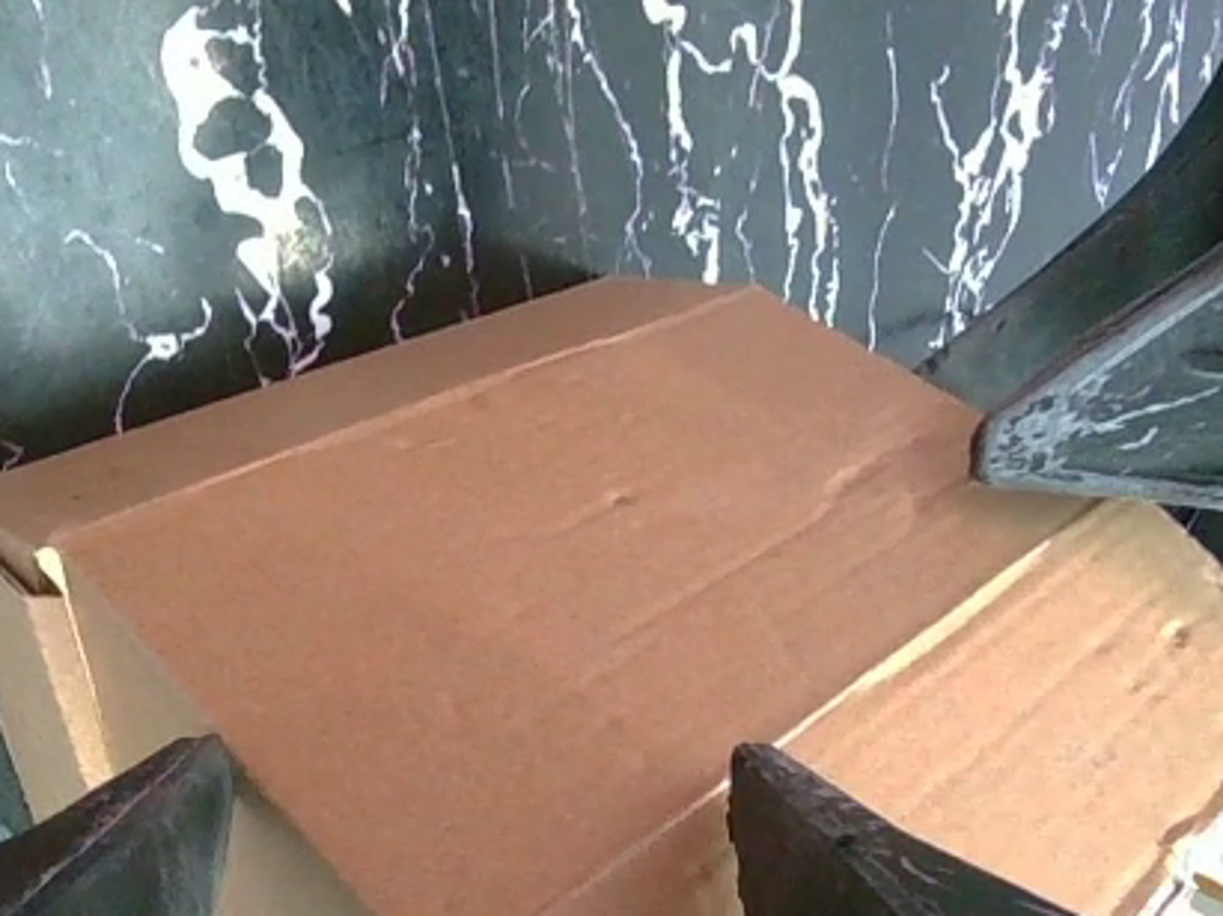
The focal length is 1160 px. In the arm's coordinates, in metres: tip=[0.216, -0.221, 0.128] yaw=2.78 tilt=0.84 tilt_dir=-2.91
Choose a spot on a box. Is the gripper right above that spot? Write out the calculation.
Box: at (486, 578)
Spot straight below the gripper: (444, 745)
Offset right in the image ≈ 0.027 m
Offset up in the image ≈ 0.009 m
Image right, in the arm's axes = (cos(yaw), sin(yaw)) = (cos(2.78), sin(2.78)) = (-0.935, 0.354)
Image up, in the arm's axes = (-sin(yaw), cos(yaw)) = (-0.354, -0.935)
Move = offset right × image right + offset up × image up = 0.027 × (-0.935, 0.354) + 0.009 × (-0.354, -0.935) = (-0.028, 0.001) m
Goal = tip + move = (0.216, -0.221) + (-0.028, 0.001) = (0.188, -0.220) m
Distance to move = √((-0.028)² + 0.001²) = 0.028 m
Lined up (within 0.02 m)? 0.028 ≥ 0.02, so no
